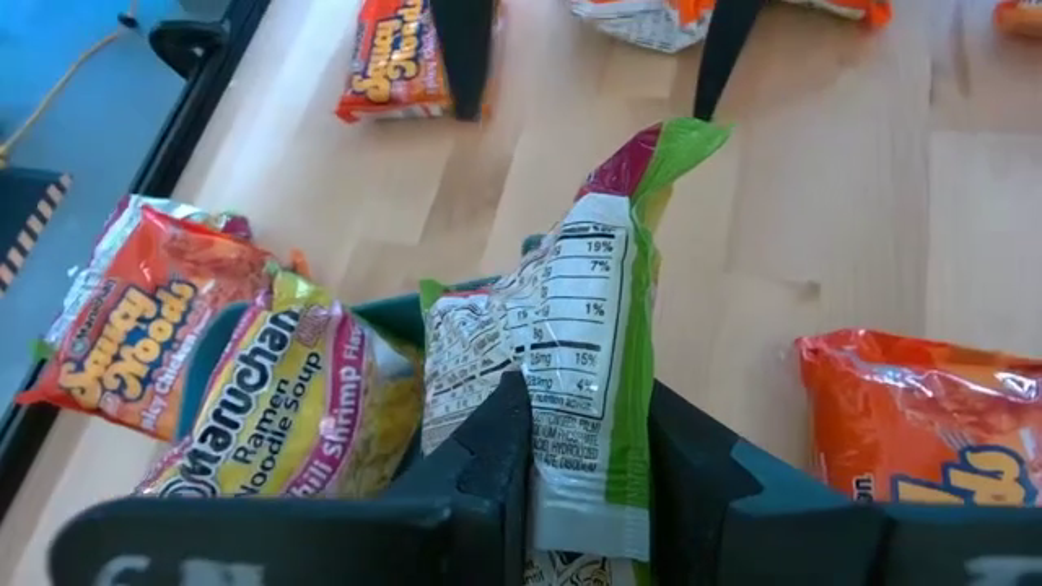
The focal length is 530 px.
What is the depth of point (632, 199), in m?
0.109
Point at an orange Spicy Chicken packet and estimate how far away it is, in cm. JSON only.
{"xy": [186, 269], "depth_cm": 33.2}
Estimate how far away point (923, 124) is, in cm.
29.1
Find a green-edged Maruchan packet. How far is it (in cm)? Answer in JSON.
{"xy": [556, 323], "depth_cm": 9.7}
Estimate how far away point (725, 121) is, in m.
0.325
